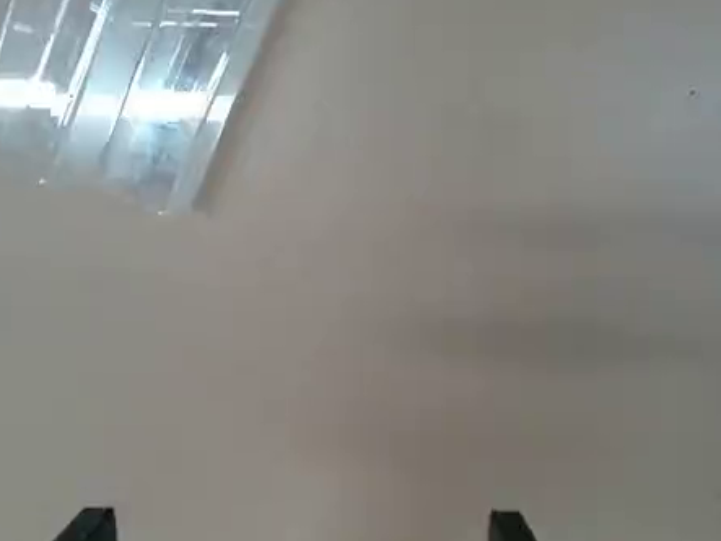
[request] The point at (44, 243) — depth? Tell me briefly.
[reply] Roughly 60.3 cm.
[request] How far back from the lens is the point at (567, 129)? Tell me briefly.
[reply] 57.4 cm from the camera.
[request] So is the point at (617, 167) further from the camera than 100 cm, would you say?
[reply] Nope.
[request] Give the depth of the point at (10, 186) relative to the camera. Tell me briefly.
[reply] Looks like 59.4 cm.
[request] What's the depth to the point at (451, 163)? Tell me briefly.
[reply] Close to 58.2 cm.
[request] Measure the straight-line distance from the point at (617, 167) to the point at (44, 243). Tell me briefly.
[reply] 54.1 cm
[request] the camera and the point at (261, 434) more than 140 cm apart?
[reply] Nope.
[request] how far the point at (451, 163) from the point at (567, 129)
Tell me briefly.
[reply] Somewhere around 10.5 cm.
